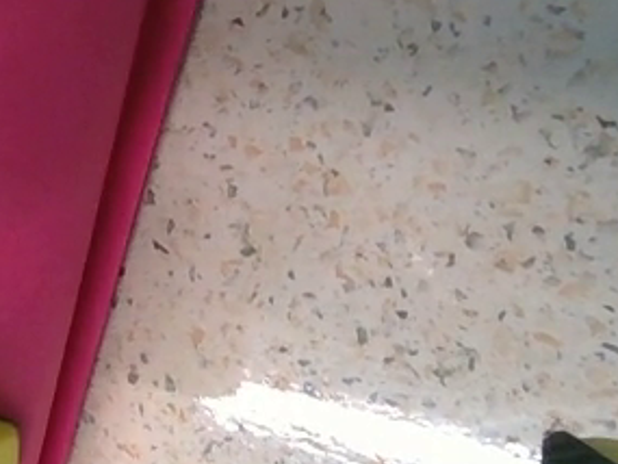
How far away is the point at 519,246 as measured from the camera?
138 mm

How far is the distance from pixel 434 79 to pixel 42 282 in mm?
77

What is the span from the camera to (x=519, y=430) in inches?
5.68

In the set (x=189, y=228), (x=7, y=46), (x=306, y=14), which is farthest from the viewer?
(x=189, y=228)

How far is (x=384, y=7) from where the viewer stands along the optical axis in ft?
0.460

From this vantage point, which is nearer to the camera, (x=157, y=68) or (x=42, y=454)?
(x=157, y=68)

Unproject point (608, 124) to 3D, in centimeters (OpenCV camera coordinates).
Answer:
(4.3, -1.6, 12.9)

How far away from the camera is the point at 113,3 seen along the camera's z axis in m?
0.132

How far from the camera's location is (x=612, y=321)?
134 mm

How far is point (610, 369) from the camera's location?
0.446ft

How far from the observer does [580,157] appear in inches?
5.17

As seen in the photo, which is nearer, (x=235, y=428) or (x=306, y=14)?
(x=306, y=14)

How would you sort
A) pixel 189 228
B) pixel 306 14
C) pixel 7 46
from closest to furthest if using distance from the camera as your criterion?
pixel 7 46 → pixel 306 14 → pixel 189 228

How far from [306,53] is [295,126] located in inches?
0.52

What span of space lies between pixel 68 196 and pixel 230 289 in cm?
3.8

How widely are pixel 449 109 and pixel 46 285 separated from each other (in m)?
0.077

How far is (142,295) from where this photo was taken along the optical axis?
0.177 metres

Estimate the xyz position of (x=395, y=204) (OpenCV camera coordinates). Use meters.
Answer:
(0.014, -0.005, 0.146)

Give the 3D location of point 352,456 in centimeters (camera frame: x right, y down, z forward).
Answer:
(0.7, 4.1, 16.0)

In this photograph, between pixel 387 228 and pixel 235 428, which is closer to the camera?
pixel 387 228

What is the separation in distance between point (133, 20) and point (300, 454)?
3.40 inches

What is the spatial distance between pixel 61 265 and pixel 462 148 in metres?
0.073

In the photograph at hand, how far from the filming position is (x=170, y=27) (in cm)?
15.6
